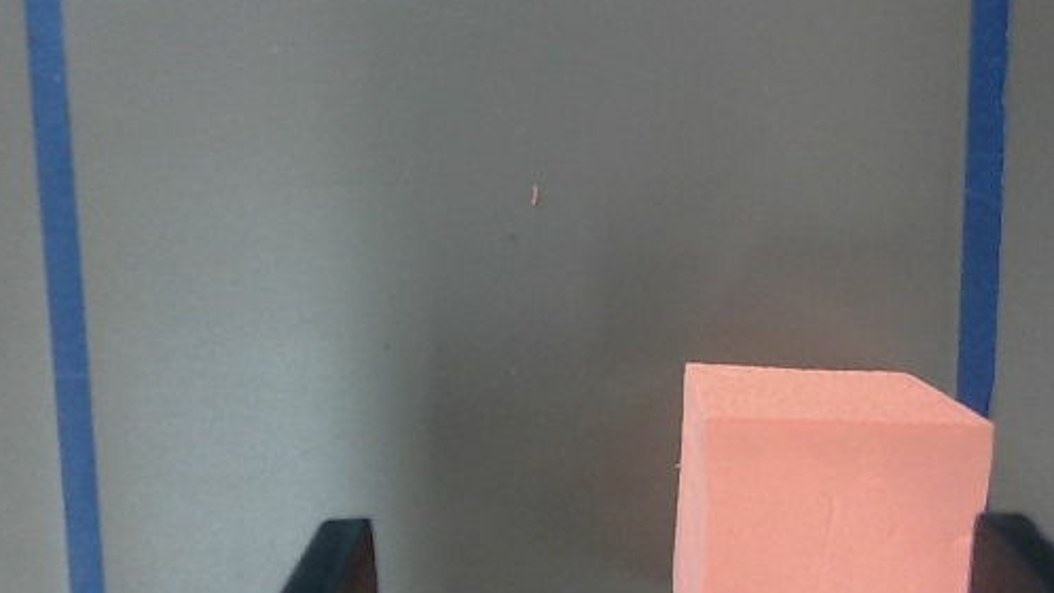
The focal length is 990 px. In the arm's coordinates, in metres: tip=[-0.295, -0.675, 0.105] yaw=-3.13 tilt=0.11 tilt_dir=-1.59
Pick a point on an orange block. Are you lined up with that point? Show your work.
Orange block: pixel (832, 486)
Spot straight below the gripper: (650, 412)
Offset right in the image ≈ 0.035 m
Offset up in the image ≈ -0.003 m
Image right, in the arm's axes = (cos(yaw), sin(yaw)) = (cos(-3.13), sin(-3.13)) = (-1.000, -0.012)
Image up, in the arm's axes = (-sin(yaw), cos(yaw)) = (0.012, -1.000)
Move = offset right × image right + offset up × image up = 0.035 × (-1.000, -0.012) + (-0.003) × (0.012, -1.000) = (-0.035, 0.003) m
New position = tip + move = (-0.295, -0.675) + (-0.035, 0.003) = (-0.330, -0.672) m
Distance to move = √((-0.035)² + 0.003²) = 0.035 m
Lined up (within 0.02 m)? 0.035 ≥ 0.02, so no
